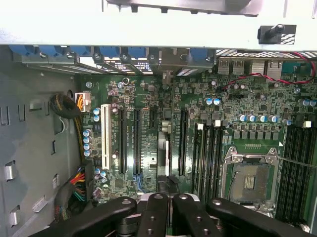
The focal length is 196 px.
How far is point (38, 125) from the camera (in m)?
0.18
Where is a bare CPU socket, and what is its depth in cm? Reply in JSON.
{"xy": [249, 181], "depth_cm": 27.0}
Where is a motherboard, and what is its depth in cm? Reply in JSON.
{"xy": [237, 104], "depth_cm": 25.4}
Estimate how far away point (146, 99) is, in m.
0.26
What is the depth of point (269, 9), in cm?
25.4
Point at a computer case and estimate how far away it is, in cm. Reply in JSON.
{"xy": [148, 29], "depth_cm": 10.0}
